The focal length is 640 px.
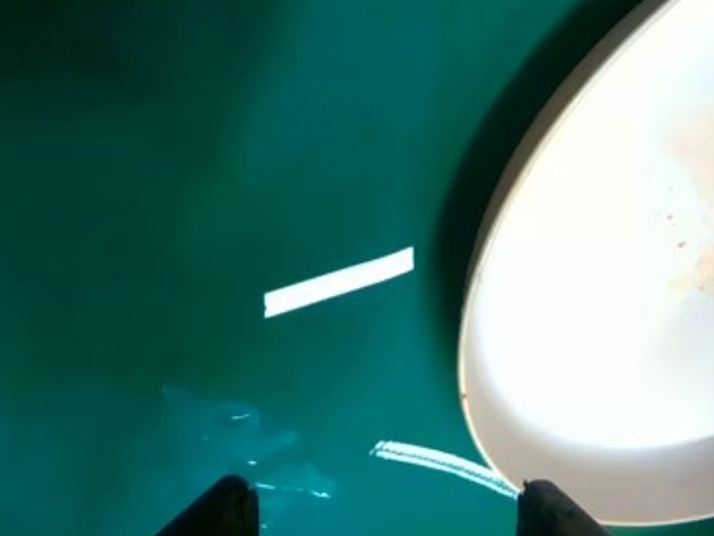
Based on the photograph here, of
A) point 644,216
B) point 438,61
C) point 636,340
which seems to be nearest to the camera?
point 438,61

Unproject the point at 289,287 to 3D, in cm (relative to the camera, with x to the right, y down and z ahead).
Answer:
(-1.6, 0.5, 15.1)

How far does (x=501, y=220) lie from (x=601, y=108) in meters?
0.032

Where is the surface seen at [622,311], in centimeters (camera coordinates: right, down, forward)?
(7.1, 1.2, 16.7)

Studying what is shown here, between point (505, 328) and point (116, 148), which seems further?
point (505, 328)

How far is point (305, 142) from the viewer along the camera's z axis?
13.2 centimetres

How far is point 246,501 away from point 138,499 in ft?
0.362

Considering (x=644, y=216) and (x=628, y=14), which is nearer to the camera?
(x=628, y=14)

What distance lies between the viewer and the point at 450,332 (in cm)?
16.6

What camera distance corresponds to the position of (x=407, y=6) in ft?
0.392

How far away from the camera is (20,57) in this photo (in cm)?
11.5

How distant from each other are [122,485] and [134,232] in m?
0.082

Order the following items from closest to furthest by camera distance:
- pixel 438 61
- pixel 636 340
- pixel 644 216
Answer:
pixel 438 61 < pixel 644 216 < pixel 636 340

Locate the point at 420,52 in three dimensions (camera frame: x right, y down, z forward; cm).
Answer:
(1.3, -4.2, 12.4)

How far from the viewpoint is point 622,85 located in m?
0.131

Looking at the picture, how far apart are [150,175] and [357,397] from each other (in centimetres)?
8.1

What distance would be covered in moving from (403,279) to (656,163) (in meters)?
0.064

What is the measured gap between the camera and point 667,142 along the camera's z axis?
0.461 ft

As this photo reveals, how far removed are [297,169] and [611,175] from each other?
71 millimetres

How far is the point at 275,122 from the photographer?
0.420ft

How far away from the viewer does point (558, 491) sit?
8.5 cm

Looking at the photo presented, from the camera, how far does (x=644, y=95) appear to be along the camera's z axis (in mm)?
133
